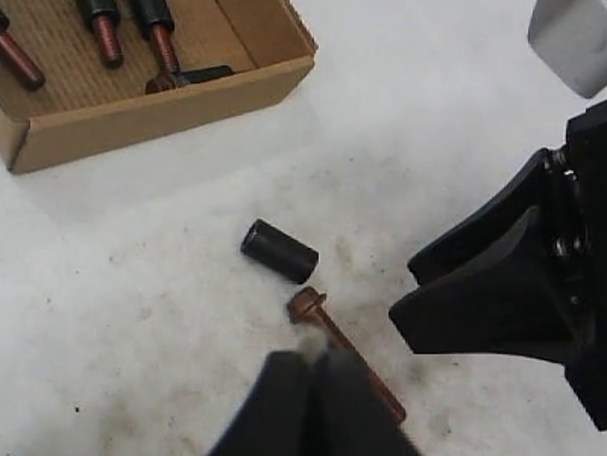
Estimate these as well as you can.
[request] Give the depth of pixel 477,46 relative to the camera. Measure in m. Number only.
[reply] 0.507
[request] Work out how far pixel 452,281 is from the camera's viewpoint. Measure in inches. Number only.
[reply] 10.4
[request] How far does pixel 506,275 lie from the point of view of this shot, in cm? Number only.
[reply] 25.1
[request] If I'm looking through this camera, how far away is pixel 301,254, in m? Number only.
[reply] 0.347
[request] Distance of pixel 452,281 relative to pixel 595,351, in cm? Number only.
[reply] 6.1
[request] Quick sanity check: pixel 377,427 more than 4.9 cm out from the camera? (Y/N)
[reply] Y.
